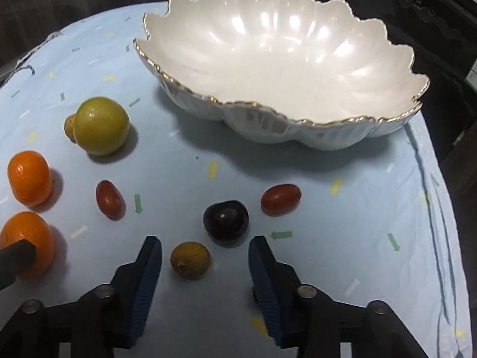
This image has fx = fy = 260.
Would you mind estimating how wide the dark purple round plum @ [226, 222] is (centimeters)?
2.7 centimeters
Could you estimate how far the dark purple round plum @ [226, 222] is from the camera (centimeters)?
15.0 centimeters
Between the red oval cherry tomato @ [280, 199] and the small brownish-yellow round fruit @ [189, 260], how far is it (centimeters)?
7.1 centimeters
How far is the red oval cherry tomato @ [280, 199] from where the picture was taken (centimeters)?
16.4 centimeters
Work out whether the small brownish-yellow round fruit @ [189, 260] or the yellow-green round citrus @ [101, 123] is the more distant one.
the yellow-green round citrus
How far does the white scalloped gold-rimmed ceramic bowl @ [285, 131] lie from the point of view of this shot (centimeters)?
14.6 centimeters
